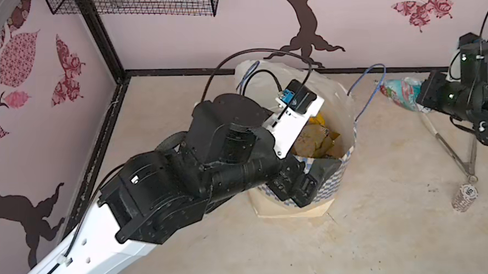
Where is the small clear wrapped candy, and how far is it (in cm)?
(467, 193), 90.2 cm
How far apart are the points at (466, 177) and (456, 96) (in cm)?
42.7
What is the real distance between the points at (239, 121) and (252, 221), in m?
0.598
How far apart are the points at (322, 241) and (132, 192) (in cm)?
60.2
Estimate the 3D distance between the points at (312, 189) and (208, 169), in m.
0.159
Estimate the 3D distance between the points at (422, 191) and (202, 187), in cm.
71.8
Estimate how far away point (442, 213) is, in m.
0.942
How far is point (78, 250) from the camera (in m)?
0.382
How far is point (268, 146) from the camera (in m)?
0.498
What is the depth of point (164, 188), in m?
0.387
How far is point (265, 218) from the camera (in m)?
0.946
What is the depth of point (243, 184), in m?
0.462
